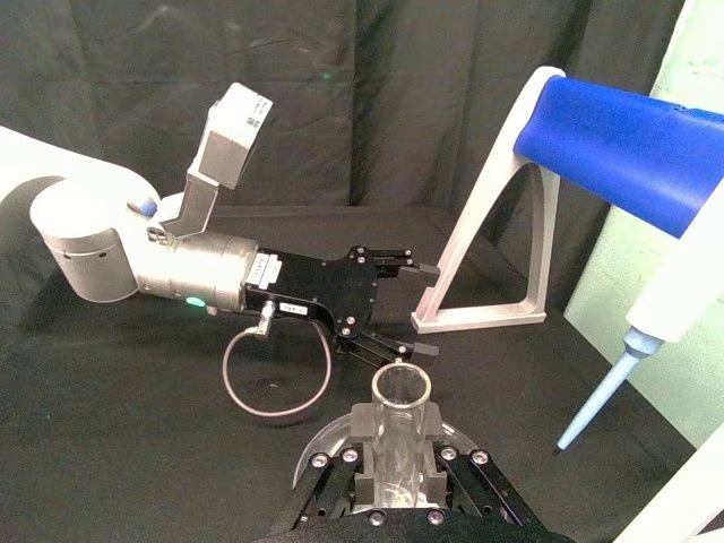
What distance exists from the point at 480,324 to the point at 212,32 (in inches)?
20.95

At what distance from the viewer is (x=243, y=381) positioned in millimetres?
402

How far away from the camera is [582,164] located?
0.33m

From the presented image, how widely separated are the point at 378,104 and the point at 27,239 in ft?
1.74

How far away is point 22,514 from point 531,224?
0.84 m

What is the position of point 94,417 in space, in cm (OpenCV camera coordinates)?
(-21.4, 11.7, 35.5)

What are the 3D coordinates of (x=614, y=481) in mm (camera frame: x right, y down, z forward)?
(204, 168, 354)

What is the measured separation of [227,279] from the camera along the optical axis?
1.054 ft

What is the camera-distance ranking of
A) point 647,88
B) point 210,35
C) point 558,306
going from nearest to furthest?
point 210,35, point 647,88, point 558,306

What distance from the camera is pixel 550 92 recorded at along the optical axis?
375mm

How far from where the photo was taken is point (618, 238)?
32.32 inches

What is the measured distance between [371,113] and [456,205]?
235mm

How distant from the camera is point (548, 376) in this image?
1.489ft

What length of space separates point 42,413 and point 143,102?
47.4cm

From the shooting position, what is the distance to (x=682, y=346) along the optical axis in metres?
0.71

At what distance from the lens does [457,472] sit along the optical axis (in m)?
0.13

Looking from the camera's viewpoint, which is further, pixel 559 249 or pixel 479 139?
pixel 559 249

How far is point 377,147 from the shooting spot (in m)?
0.76

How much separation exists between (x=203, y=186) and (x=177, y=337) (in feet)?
0.79

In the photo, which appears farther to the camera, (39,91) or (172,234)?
(39,91)

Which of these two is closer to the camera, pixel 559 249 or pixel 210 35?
pixel 210 35

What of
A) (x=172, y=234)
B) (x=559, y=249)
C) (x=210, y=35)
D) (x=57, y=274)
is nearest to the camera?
(x=172, y=234)

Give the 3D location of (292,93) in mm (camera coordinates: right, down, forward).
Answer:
(-104, -271, 671)
